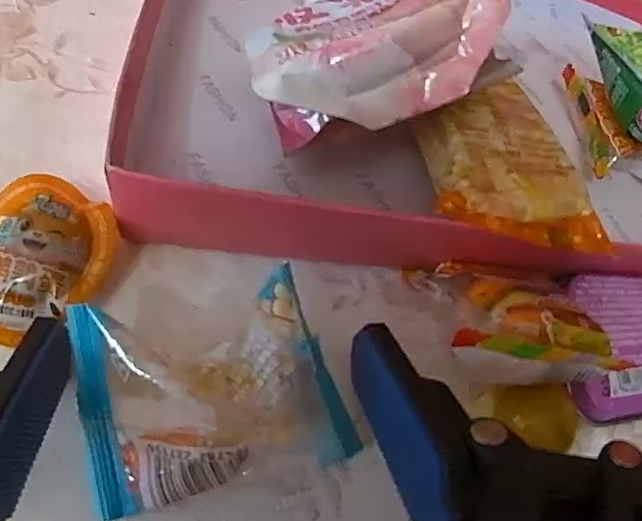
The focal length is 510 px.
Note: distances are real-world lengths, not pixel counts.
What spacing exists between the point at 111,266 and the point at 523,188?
4.37 inches

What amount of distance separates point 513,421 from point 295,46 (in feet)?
0.364

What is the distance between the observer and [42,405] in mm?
88

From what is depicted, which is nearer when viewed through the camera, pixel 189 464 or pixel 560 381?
pixel 189 464

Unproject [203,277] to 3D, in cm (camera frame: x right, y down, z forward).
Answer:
(-3.1, 0.5, 13.3)

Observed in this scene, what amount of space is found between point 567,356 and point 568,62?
184 mm

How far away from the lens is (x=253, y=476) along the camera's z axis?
0.370ft

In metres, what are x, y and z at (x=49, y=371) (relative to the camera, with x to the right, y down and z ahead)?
(-0.054, 0.025, 0.092)

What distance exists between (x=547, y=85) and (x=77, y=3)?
0.214 m

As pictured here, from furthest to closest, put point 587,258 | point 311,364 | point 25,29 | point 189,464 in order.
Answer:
1. point 25,29
2. point 587,258
3. point 311,364
4. point 189,464

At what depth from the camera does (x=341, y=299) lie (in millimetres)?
140

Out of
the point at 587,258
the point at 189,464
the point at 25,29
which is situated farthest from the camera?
the point at 25,29

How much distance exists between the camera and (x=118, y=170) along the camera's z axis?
103mm

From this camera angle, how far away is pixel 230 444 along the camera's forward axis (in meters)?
0.094

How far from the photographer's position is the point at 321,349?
0.433 ft

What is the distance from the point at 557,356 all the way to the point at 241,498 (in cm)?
7.9

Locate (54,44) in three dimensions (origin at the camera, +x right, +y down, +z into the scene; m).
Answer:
(-0.099, -0.082, 0.160)

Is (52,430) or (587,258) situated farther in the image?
(587,258)

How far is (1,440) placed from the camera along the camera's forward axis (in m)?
0.068

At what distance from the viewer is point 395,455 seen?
0.096m

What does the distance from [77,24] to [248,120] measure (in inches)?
3.39

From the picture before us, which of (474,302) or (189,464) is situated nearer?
(189,464)

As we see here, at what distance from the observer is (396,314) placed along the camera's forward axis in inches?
5.58
